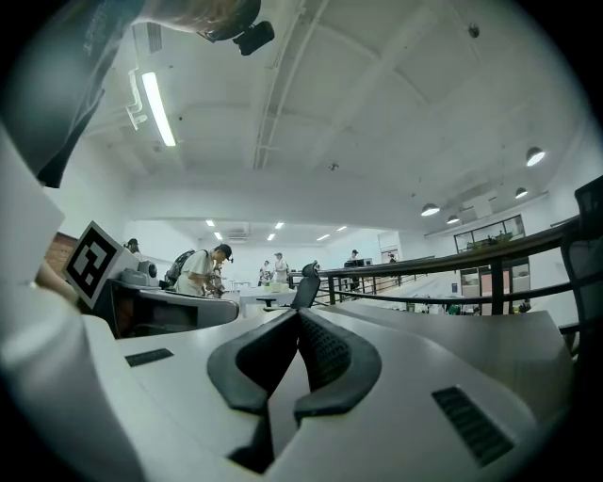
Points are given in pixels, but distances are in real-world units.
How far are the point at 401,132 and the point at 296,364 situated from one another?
149.58 inches

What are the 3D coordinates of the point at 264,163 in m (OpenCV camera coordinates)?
(-0.791, -1.669, 2.895)

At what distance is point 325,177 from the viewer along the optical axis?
11.726 feet

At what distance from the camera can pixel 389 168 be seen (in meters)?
3.228

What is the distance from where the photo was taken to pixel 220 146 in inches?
90.14

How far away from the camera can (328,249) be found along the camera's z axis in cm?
531.3

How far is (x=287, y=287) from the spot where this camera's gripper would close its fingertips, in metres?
1.993

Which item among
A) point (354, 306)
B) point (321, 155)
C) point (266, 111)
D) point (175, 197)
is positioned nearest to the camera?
point (354, 306)

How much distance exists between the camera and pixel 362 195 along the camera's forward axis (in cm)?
389.1

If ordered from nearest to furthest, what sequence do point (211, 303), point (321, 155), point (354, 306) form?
point (211, 303) → point (354, 306) → point (321, 155)

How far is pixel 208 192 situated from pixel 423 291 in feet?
23.266

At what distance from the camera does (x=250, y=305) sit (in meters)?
1.613

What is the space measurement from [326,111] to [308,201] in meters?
1.925

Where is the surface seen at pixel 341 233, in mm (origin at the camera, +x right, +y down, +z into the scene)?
(1577, -170, 5266)

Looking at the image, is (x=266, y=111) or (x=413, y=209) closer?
(x=266, y=111)

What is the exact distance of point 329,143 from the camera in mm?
2641

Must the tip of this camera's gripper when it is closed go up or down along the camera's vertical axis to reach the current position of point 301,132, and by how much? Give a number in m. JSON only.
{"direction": "up", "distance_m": 2.091}

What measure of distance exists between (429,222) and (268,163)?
6.628 metres

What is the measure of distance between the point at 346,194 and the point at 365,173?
0.795 meters

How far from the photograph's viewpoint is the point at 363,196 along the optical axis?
3.900 metres

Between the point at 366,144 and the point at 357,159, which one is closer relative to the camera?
the point at 366,144

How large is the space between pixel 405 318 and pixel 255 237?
502.0 cm

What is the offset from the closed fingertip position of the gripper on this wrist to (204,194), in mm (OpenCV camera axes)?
(-1957, -965, 2450)

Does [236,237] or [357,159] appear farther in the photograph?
[236,237]

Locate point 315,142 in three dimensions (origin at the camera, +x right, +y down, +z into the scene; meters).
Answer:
(0.316, -1.992, 2.620)

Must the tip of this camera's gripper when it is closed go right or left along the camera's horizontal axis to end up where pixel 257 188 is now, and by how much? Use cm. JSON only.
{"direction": "left", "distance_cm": 92.4}

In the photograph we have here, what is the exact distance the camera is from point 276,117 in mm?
1887
